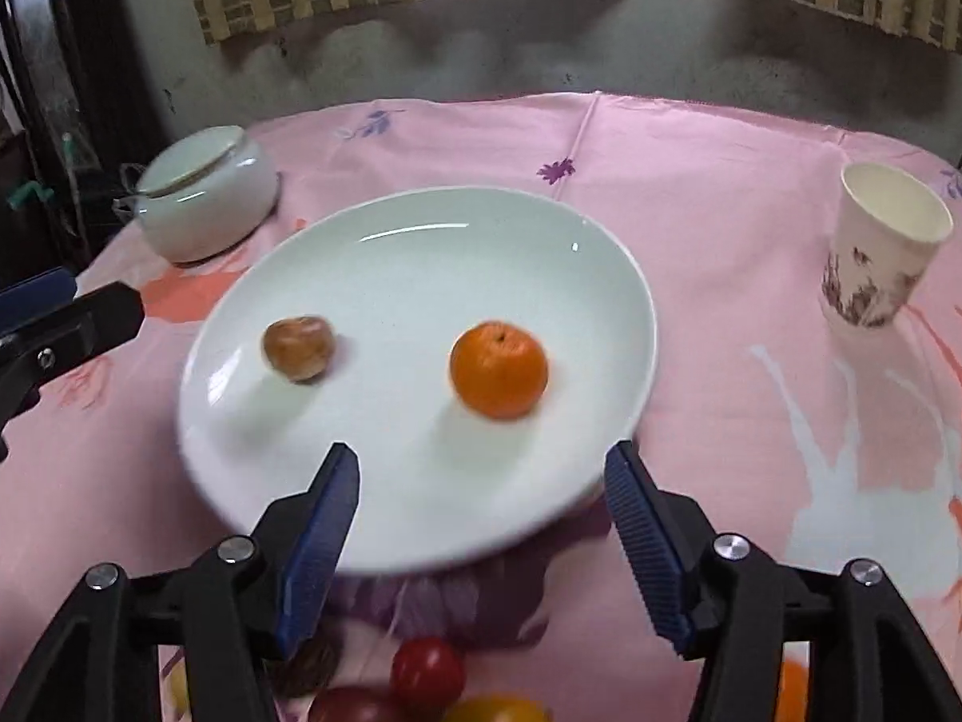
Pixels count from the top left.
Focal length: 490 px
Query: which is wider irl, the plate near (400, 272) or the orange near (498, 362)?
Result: the plate
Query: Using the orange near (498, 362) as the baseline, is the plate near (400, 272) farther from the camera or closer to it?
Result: farther
